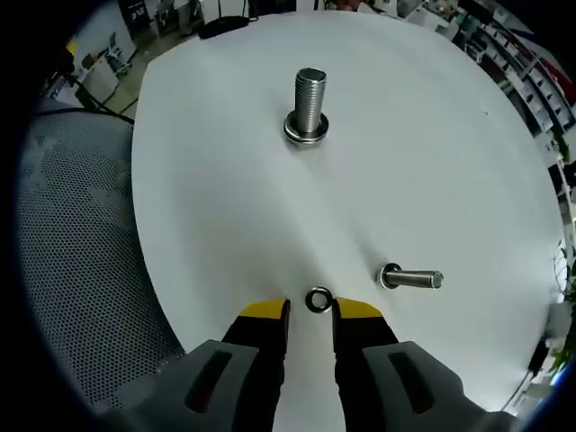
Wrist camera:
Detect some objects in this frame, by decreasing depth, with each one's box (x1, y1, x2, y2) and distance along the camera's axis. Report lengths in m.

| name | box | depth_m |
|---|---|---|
| small metal ring | [284, 111, 329, 148] | 0.140 |
| silver metal bolt | [284, 68, 328, 148] | 0.132 |
| small metal ring | [305, 286, 334, 313] | 0.124 |
| small metal ring | [376, 263, 401, 290] | 0.124 |
| silver metal bolt | [376, 263, 444, 289] | 0.115 |

